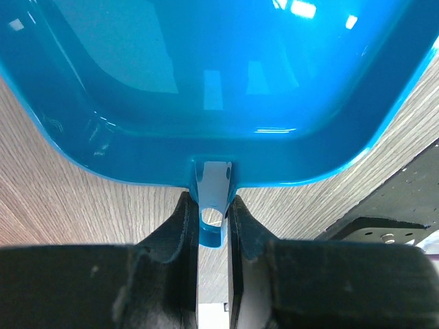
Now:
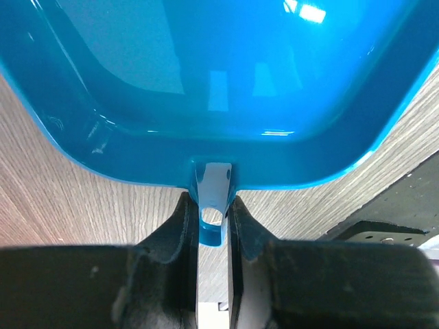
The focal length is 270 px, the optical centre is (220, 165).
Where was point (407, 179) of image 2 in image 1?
[402, 174]
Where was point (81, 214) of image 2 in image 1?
[78, 219]
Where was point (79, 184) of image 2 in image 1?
[73, 189]
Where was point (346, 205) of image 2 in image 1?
[343, 201]
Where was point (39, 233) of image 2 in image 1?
[39, 239]
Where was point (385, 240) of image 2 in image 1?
[385, 236]
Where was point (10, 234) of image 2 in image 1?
[10, 240]
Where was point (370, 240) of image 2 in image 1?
[370, 236]
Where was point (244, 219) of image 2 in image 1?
on the gripper
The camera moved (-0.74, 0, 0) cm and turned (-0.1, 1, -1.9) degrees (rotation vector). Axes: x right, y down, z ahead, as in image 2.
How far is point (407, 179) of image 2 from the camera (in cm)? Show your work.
Match in image 1: (402, 174)
Lens distortion: small
Corrected for the turn = (402, 174) rotated by (0.1, -1, 1.9) degrees = (395, 179)
Parallax in x = 395 - 407 = -12 px
Pixels from centre = 395 - 220 = 175 px
Depth = (focal length * move right - pixels from centre * move ahead) / parallax = (270 * (-0.74) - 175 * 0) / (-12) = (-199.8 - 0) / (-12) = -199.8 / (-12) = 16.7 cm
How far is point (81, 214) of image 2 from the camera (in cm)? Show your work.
Match in image 1: (78, 219)
Lens distortion: small
Corrected for the turn = (78, 219) rotated by (0.1, -1, 1.9) degrees = (70, 214)
Parallax in x = 70 - 81 = -11 px
Pixels from centre = 70 - 220 = -150 px
Depth = (focal length * move right - pixels from centre * move ahead) / parallax = (270 * (-0.74) - (-150) * 0) / (-11) = (-199.8 - 0) / (-11) = -199.8 / (-11) = 18.2 cm
